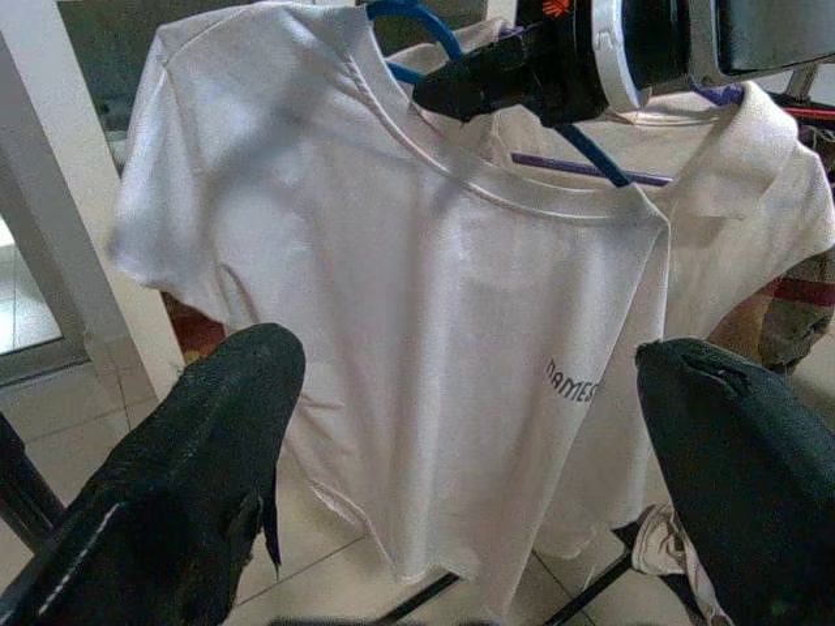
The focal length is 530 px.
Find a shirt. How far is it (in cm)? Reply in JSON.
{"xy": [431, 339], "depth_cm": 38.4}
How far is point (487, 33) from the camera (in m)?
0.358
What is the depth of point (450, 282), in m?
0.357
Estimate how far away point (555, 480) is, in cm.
40.5
